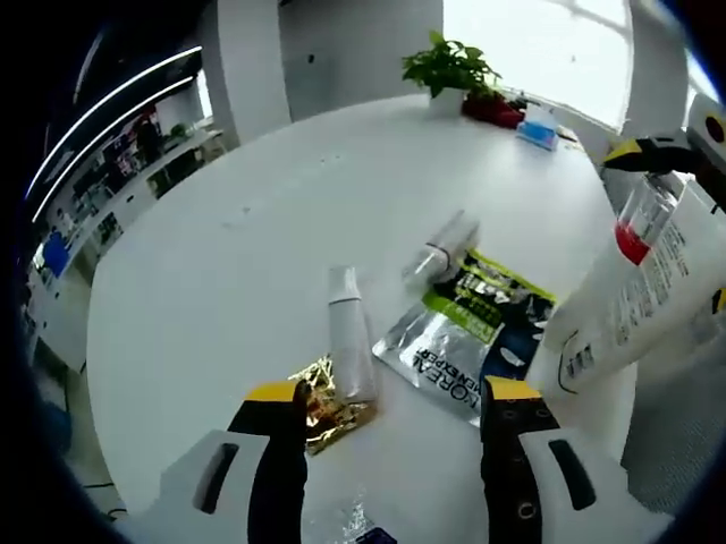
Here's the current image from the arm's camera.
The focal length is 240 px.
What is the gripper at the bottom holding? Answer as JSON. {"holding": null}
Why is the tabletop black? The tabletop isn't black; it is white.
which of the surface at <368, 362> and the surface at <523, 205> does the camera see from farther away surface at <523, 205>
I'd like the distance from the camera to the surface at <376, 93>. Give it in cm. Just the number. 200.2
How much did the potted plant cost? I can't tell the plant's price from a photo.
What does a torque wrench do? A torque wrench tightens a fastener to a set torque.
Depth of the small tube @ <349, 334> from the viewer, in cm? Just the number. 16.9
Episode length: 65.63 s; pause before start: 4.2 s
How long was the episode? The episode was 65.63 s long.
